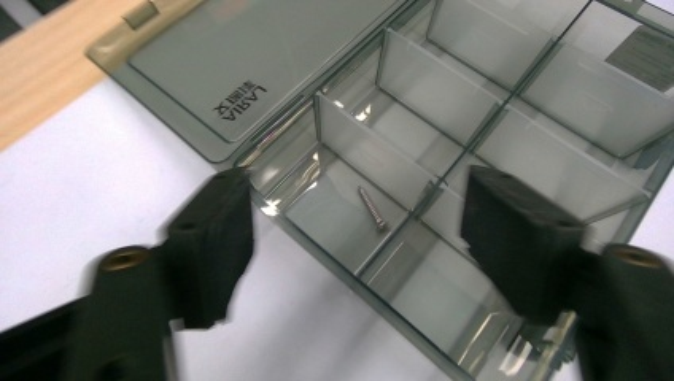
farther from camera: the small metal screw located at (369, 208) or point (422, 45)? Point (422, 45)
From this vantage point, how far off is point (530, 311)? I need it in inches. About 3.1in
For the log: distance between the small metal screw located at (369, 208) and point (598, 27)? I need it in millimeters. About 158mm
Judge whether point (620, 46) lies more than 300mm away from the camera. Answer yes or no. No
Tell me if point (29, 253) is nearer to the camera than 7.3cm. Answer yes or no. No
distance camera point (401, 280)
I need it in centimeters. About 15.7cm
